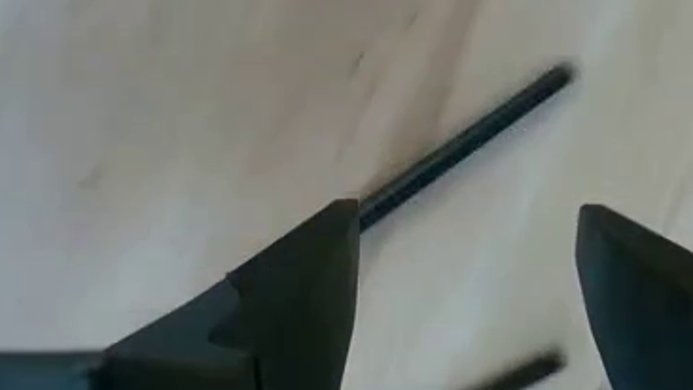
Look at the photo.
**Looking down the gripper's axis, how far ahead of the tips is the brush @ (459, 152) in centimetres? Number only.**
4.5

